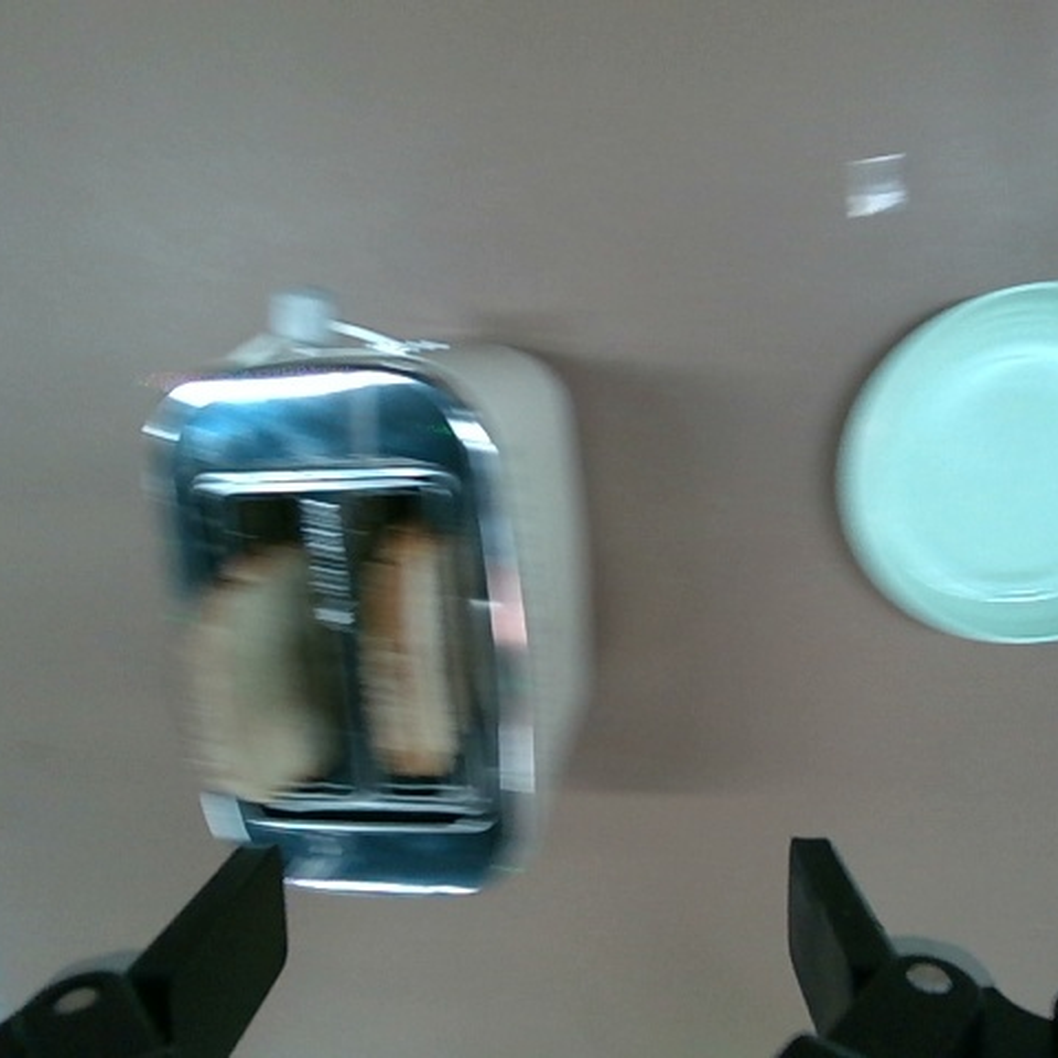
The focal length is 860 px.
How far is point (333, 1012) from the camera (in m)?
0.652
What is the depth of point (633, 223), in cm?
48.0
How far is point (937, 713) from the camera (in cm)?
52.8
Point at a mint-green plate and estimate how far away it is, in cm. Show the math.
Pixel: (1045, 452)
Edges: (1042, 283), (1042, 640)
Apparent span = 640 − 283 = 357 px
Real span ≈ 19.9 cm
Depth = focal length × real span ÷ apparent span = 860 × 19.9 ÷ 357 = 47.9 cm
